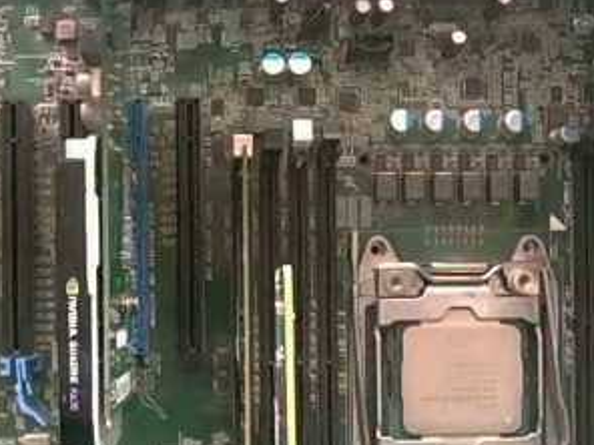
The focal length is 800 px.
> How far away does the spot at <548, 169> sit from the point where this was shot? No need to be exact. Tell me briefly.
Maybe 302 millimeters.
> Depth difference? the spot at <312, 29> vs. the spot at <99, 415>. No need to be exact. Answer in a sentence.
It's 87 millimeters farther away.
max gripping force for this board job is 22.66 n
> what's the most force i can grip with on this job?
22.66 n
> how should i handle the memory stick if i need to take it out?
release the clip at the end of its slot, then hold it by the edges and pull it straight out.
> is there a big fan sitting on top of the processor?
no, the top of the processor is uncovered.
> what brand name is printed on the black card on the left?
nvidia
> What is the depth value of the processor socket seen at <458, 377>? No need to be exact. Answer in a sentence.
I'd say 284 millimeters.
